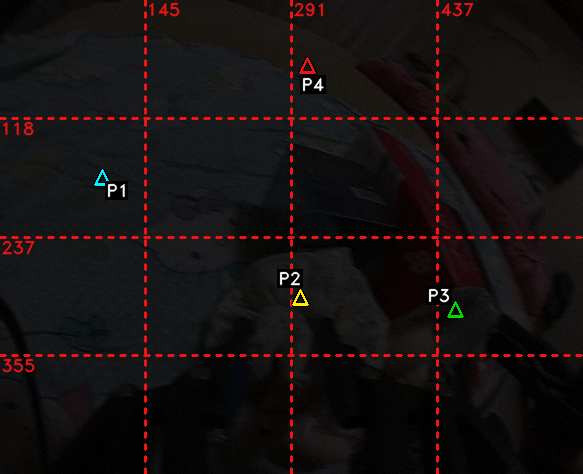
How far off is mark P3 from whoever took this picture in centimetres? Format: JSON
{"result_cm": 16.5}
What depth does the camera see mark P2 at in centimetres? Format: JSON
{"result_cm": 13.1}
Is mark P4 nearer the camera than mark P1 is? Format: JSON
{"result": false}
